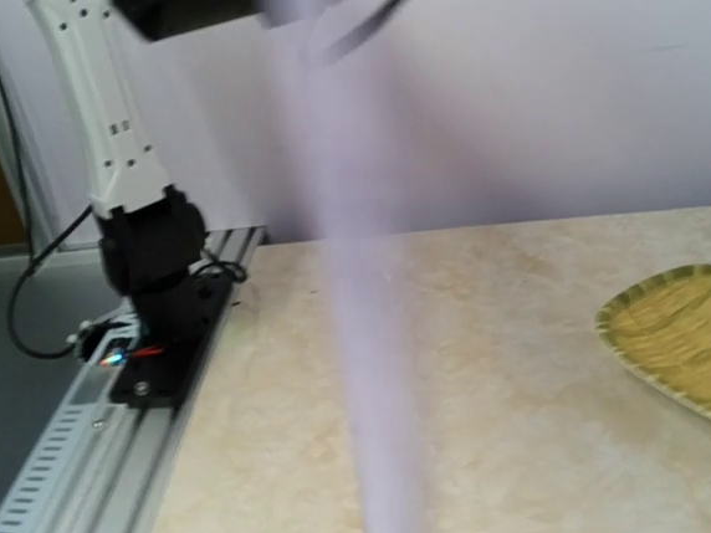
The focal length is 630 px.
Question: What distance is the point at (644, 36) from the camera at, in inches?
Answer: Looks like 24.8 inches.

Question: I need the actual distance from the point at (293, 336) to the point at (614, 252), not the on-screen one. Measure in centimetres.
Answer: It's about 33.1 centimetres.

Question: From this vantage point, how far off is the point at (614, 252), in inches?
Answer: Its depth is about 24.3 inches.

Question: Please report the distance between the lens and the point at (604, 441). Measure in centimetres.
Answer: 41.3 centimetres from the camera.

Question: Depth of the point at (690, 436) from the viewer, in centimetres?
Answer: The point at (690, 436) sits about 40.1 centimetres away.

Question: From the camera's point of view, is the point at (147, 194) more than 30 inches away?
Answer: No.

